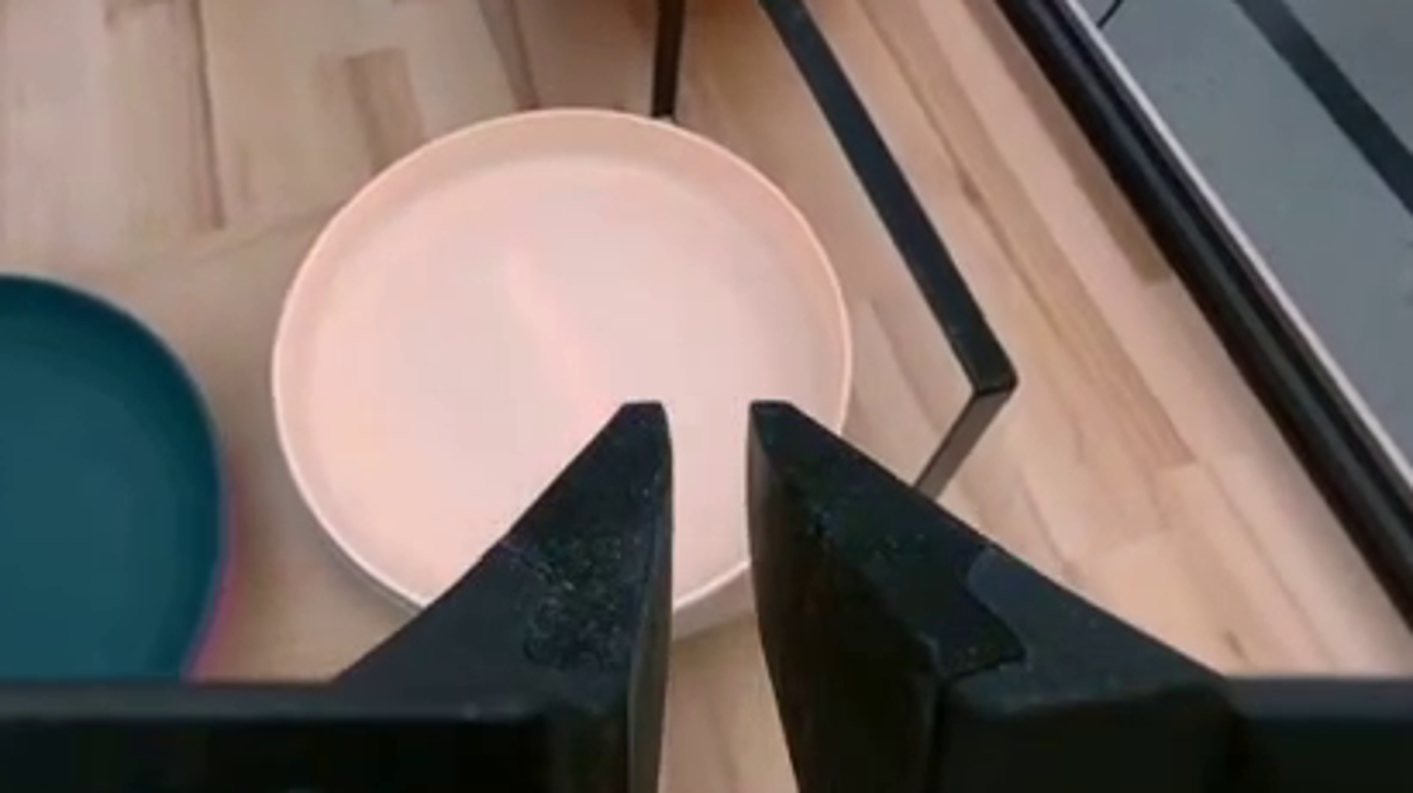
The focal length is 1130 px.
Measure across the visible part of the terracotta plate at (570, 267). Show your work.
Real size ≈ 18.8 cm
Edges: (280, 336), (846, 387)
Size in the image = √((846 − 280)² + (387 − 336)²) = 568 px
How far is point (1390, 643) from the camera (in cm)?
39.9
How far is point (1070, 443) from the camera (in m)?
0.438
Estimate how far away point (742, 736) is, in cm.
37.5
